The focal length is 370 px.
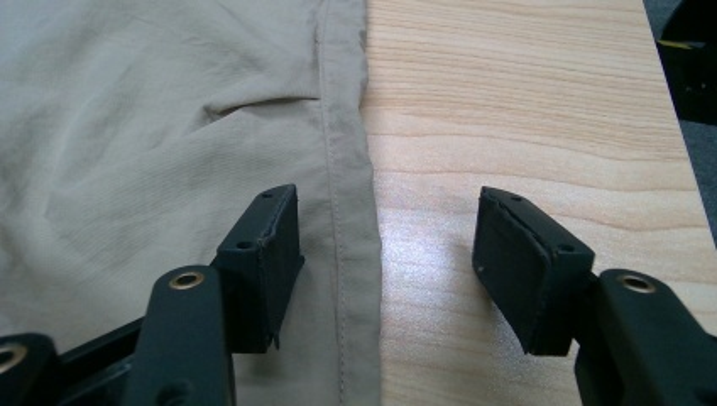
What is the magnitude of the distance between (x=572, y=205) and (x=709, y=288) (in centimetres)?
4.2

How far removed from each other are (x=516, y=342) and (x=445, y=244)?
32mm

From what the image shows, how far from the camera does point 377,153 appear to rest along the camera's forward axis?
128 mm

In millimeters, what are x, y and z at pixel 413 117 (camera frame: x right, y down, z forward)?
(21, -31, 136)

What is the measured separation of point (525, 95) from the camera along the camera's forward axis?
142mm

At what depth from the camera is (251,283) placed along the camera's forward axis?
0.07m

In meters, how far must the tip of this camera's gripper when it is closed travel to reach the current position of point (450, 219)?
0.02

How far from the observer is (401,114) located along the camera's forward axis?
13.7cm

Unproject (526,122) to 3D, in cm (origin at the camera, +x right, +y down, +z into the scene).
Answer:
(6.2, -3.0, 13.5)

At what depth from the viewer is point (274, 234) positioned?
7.4 cm

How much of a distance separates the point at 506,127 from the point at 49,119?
0.517ft

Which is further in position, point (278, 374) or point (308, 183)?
point (308, 183)

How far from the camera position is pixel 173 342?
0.05 meters

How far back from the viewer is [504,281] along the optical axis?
0.08 m

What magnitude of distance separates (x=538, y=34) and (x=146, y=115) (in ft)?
0.54

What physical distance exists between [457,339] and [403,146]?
0.07m

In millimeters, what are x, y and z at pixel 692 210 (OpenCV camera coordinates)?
(108, 3, 117)

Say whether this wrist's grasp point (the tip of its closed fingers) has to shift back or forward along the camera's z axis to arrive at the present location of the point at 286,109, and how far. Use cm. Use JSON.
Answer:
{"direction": "forward", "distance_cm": 2.0}

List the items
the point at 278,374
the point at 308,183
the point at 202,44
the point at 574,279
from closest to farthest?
1. the point at 574,279
2. the point at 278,374
3. the point at 308,183
4. the point at 202,44

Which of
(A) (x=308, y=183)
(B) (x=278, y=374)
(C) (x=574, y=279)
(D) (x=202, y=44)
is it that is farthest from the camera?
(D) (x=202, y=44)

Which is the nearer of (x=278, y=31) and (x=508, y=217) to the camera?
(x=508, y=217)

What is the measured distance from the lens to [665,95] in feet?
0.47

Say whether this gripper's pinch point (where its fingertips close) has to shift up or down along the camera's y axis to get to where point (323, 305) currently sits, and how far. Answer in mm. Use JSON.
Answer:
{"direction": "down", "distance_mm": 21}

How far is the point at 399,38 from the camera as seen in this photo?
0.16 meters

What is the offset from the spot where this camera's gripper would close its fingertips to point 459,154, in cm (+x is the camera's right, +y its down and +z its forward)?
(2.6, -2.3, 1.5)

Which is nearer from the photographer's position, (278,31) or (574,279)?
(574,279)

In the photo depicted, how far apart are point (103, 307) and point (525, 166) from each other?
0.13 meters
